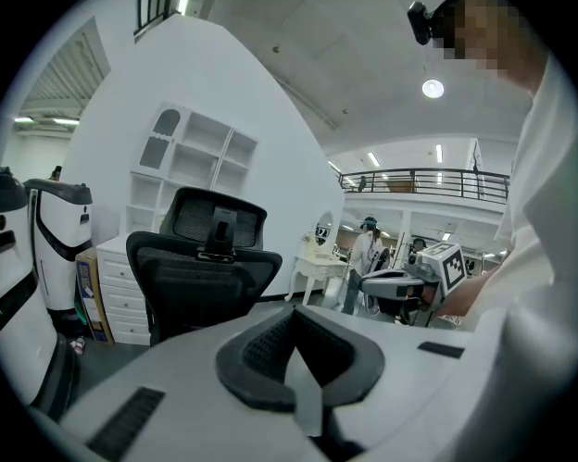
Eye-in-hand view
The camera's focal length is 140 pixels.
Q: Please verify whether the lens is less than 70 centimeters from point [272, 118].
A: No
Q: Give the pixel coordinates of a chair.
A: [203, 263]
